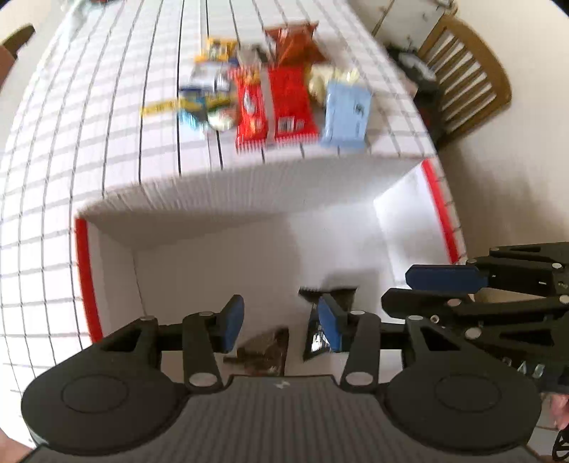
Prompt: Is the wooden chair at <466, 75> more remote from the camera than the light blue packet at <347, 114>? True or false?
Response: true

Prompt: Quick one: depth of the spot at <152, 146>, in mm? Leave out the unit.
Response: 270

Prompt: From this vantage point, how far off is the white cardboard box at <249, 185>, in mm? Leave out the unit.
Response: 192

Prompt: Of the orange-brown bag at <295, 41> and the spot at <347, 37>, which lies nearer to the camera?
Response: orange-brown bag at <295, 41>

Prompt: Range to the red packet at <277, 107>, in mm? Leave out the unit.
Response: 271

